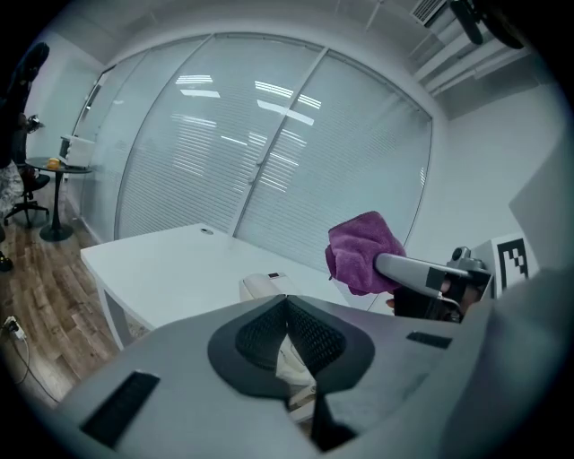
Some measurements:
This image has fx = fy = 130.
What's the depth to the telephone seen at (263,285)? Use a full sentence.
The estimated depth of the telephone seen at (263,285) from the camera is 252 millimeters.
What's the camera's distance to the cloth seen at (362,251)? Use a full sentence.
The camera's distance to the cloth seen at (362,251) comes out to 151 millimeters.
Tell me the distance from the viewpoint to the surface at (182,199). Use a full sentence.
The distance from the camera to the surface at (182,199) is 691 millimeters.
Depth to the surface at (269,112), please. Use a full sentence.
Along the camera's viewing axis, the surface at (269,112) is 646 millimeters out.
Estimate how far from the lens the surface at (282,103) is. Use a full sentence.
Relative to the camera, the surface at (282,103) sits at a depth of 640 millimeters.
At what distance from the camera does the surface at (310,209) appear? Use a full sentence.
Judging by eye, the surface at (310,209) is 742 millimeters from the camera.
Guess how far the surface at (304,242) is from the lens. Use a full sentence.
Along the camera's viewing axis, the surface at (304,242) is 765 millimeters out.
What's the camera's distance to the surface at (217,123)? Use a full sentence.
The depth of the surface at (217,123) is 639 millimeters.
